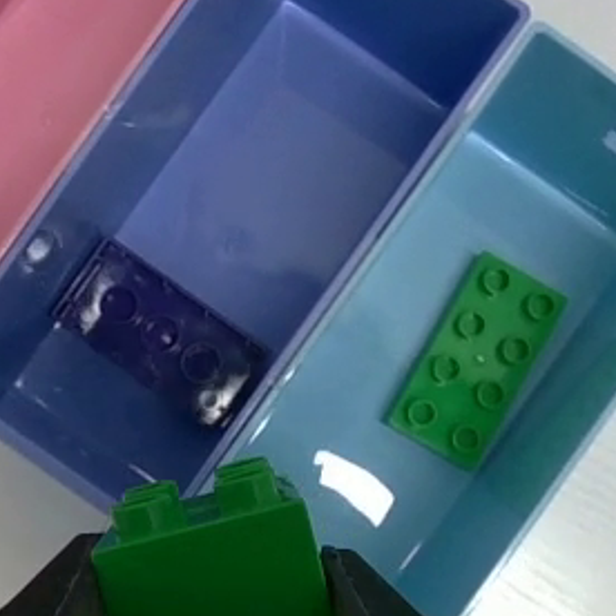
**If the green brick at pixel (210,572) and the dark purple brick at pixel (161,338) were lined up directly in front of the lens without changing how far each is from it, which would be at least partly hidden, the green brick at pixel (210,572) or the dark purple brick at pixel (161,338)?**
the dark purple brick

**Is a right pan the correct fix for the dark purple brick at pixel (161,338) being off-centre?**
no

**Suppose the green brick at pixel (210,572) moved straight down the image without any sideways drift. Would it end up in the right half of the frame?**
no

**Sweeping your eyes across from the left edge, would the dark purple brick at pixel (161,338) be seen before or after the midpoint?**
before

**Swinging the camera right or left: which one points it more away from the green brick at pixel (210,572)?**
right

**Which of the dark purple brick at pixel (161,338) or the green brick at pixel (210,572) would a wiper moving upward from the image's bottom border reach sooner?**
the green brick

